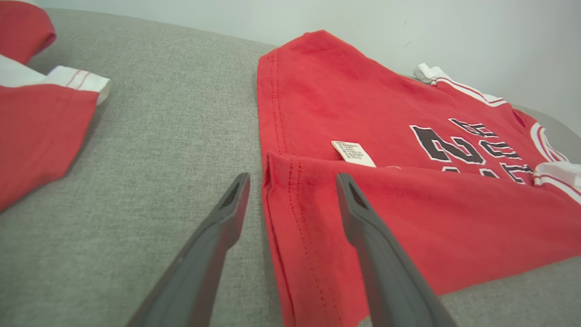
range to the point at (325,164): 13.0cm.
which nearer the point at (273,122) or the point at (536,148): The point at (273,122).
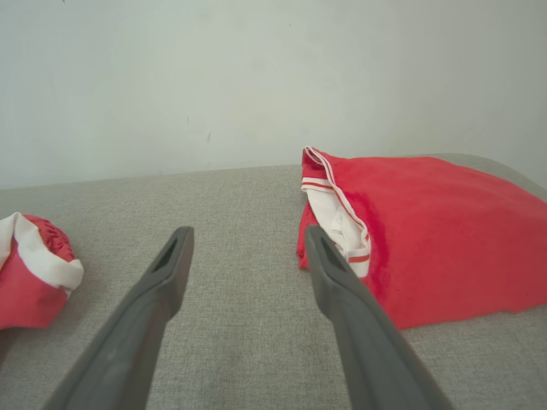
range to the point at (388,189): 23.6cm.
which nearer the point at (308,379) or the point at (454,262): The point at (308,379).
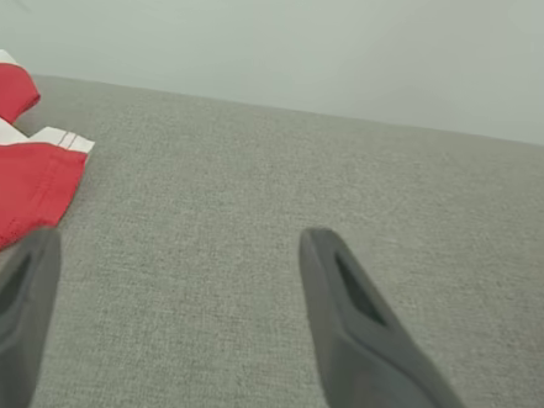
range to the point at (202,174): 33.4cm.
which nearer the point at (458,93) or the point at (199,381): The point at (199,381).
